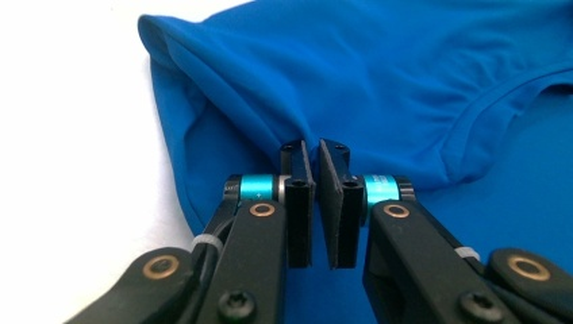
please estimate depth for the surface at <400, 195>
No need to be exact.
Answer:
3 in.
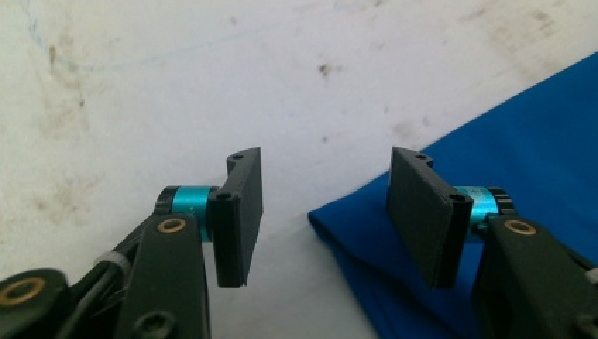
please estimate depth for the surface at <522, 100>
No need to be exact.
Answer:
7 in.
